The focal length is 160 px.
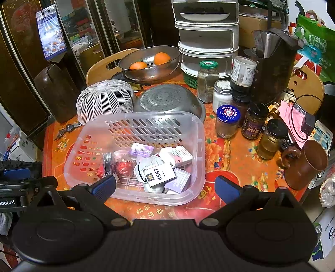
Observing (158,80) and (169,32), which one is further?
(169,32)

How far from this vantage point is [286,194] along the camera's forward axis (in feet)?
0.221

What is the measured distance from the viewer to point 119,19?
129.1cm

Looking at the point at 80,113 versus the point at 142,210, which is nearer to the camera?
the point at 142,210

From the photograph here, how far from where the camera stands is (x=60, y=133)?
0.562m

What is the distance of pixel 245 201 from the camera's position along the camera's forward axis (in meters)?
0.072

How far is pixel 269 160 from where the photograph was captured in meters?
0.361

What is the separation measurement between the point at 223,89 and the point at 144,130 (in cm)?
25.2

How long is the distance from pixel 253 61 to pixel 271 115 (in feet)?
0.536

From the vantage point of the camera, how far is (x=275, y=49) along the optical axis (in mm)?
271

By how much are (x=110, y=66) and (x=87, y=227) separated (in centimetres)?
97.2

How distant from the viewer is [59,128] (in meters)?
0.604

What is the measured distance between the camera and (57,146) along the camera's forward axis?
52.9 cm

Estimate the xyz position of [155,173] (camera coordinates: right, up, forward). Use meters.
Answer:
(-0.021, -0.068, 0.309)

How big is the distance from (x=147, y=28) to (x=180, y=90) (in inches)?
34.37

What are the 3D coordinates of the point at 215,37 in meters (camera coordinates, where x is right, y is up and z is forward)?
(0.167, 0.341, 0.421)

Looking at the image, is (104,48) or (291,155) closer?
(291,155)
